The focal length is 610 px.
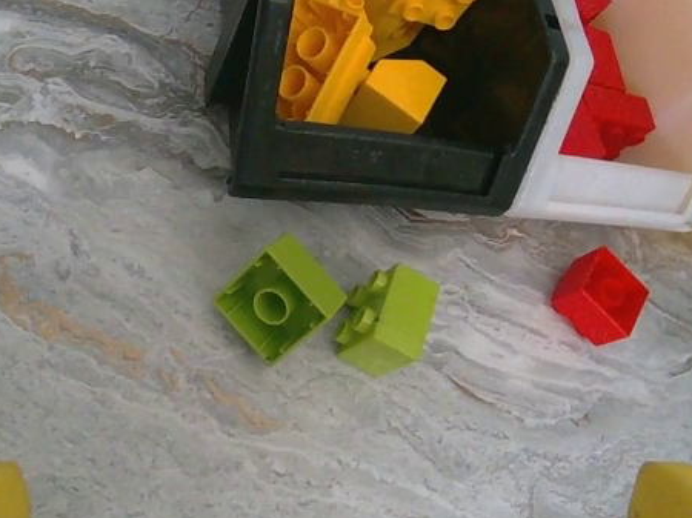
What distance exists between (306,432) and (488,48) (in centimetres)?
17.4

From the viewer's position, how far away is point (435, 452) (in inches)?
9.23

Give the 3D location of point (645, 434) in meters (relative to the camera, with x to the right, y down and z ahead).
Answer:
(0.140, 0.082, 0.286)

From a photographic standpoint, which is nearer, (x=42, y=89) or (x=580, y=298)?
(x=42, y=89)

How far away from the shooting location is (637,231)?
33.7 centimetres

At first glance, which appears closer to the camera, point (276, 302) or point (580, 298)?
point (276, 302)

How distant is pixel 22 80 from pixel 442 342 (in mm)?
192

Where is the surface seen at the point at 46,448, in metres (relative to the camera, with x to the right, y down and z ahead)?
(-0.091, 0.057, 0.177)

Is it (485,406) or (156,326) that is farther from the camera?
(485,406)

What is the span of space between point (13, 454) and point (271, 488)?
0.082 meters

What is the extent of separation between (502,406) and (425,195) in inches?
3.76

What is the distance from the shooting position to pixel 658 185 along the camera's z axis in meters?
0.289

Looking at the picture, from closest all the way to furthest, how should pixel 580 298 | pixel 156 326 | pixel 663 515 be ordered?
pixel 663 515
pixel 156 326
pixel 580 298

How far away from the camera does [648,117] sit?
1.049 feet

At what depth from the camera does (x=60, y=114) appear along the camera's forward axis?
218 millimetres

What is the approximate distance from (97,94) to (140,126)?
0.020 meters

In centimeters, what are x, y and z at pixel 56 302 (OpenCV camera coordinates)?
(-9.6, 1.4, 19.4)

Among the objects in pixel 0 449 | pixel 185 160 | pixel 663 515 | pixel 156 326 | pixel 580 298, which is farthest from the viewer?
pixel 580 298

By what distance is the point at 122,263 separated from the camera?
0.208 metres

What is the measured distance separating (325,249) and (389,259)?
0.098 feet

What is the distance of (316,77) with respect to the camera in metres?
0.235

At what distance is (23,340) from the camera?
7.30 inches

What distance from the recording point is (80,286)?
0.199 meters
